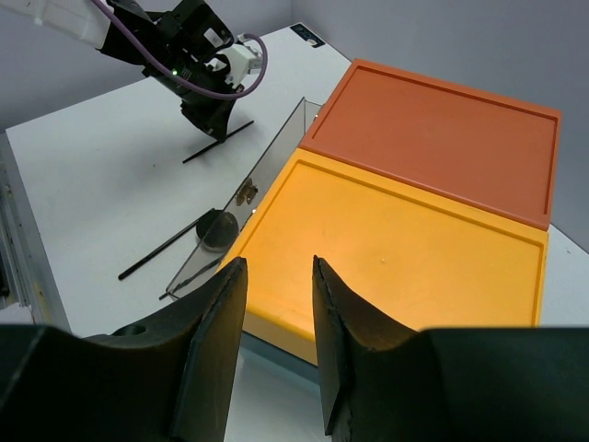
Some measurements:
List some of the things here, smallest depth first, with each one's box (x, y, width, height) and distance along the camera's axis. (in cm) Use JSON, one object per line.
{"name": "orange plastic lid", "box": [225, 149, 323, 213], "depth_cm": 28.4}
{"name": "orange plastic lid", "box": [301, 61, 259, 169], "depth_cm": 34.4}
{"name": "small brown object", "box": [236, 178, 23, 28], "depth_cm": 45.3}
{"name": "clear plastic box", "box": [167, 99, 154, 200], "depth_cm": 54.3}

